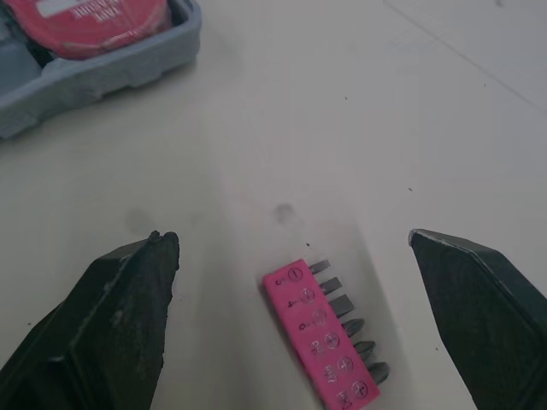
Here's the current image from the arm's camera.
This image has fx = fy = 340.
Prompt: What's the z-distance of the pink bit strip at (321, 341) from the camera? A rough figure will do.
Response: The depth is 10 centimeters.

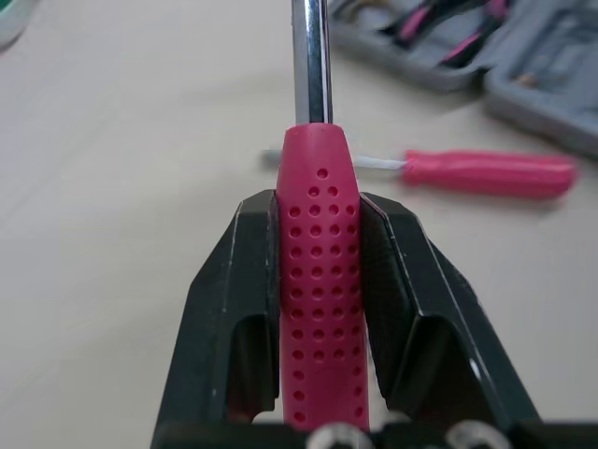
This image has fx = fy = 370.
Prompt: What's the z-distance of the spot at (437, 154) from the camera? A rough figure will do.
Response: The depth is 21 centimeters.

